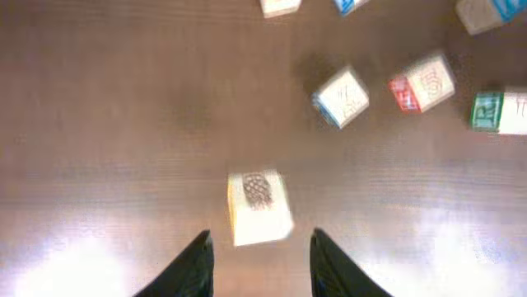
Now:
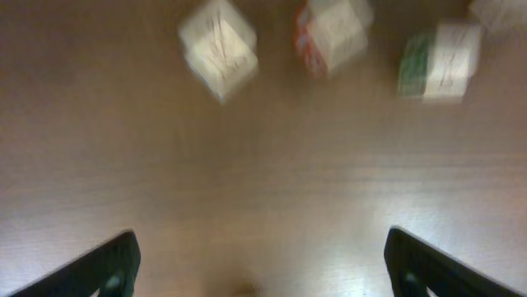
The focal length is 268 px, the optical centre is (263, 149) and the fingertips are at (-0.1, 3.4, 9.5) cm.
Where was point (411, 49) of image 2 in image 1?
[481, 100]
